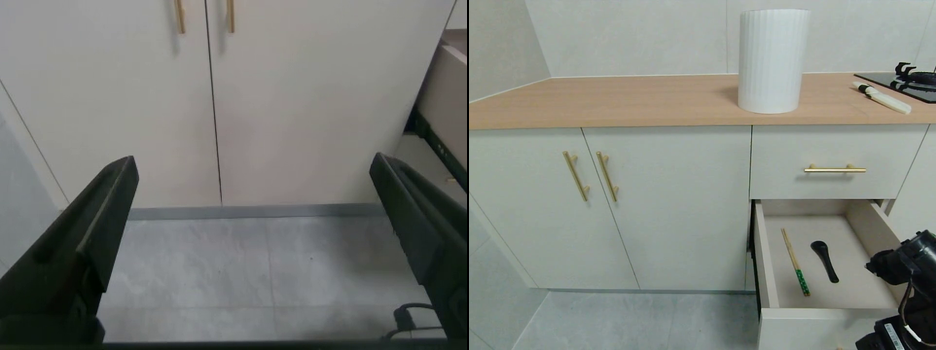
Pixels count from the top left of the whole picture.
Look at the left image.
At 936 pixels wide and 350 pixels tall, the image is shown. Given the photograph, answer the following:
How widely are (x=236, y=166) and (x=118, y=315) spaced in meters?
0.470

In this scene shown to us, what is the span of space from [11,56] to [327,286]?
0.847m

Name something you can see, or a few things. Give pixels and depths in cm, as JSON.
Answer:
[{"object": "cabinet doors", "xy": [213, 97], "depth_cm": 62.7}]

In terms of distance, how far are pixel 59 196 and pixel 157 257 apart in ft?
1.004

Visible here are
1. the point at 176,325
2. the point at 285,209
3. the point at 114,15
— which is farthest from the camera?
the point at 285,209

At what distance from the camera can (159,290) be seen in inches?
32.35

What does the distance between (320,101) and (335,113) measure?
48 millimetres

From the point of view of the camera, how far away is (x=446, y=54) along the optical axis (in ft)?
1.858

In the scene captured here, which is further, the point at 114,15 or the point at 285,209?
the point at 285,209

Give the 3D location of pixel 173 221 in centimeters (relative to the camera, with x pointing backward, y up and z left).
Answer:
(-99.8, -14.6, 19.1)

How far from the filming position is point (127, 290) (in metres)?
0.822

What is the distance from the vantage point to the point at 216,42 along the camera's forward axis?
0.550 metres

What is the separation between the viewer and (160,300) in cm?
80.1

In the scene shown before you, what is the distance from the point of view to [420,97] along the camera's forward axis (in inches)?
25.85

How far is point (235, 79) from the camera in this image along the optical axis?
59.9cm

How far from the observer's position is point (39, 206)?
75.5 cm

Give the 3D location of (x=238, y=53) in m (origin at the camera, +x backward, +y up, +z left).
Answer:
(-0.565, 0.216, -0.007)

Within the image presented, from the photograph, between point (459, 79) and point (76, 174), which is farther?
point (76, 174)
